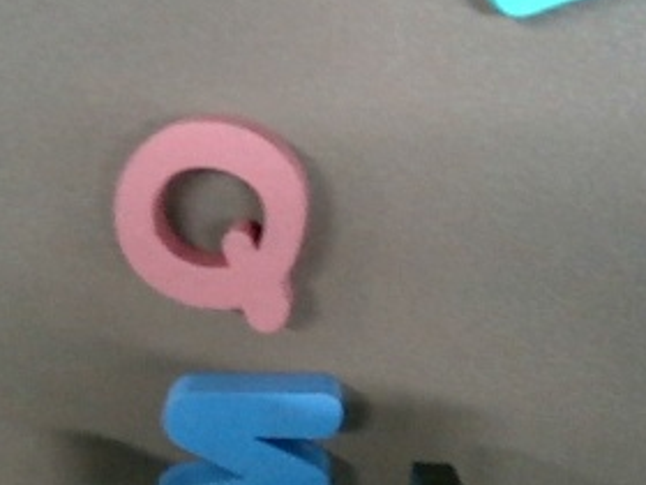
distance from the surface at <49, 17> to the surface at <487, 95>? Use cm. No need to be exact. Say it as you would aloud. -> Seven centimetres.
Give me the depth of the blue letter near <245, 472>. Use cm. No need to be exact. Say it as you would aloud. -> Sixteen centimetres.
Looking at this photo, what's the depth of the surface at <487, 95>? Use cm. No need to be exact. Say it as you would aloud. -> Fifteen centimetres.
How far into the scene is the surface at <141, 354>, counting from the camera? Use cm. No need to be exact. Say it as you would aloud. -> Sixteen centimetres.
